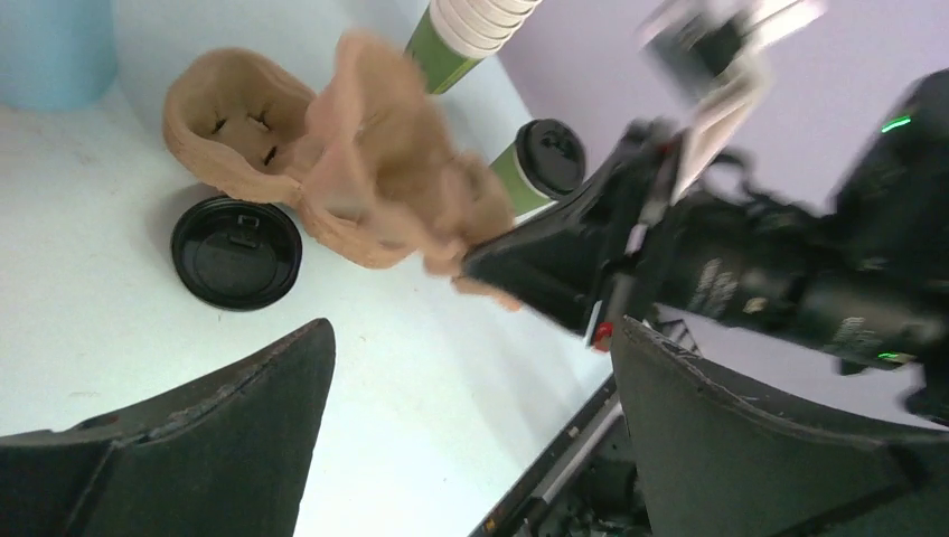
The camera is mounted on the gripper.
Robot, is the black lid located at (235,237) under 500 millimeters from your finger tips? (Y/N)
Y
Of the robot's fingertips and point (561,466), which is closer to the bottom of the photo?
point (561,466)
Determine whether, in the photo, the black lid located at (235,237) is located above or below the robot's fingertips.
above
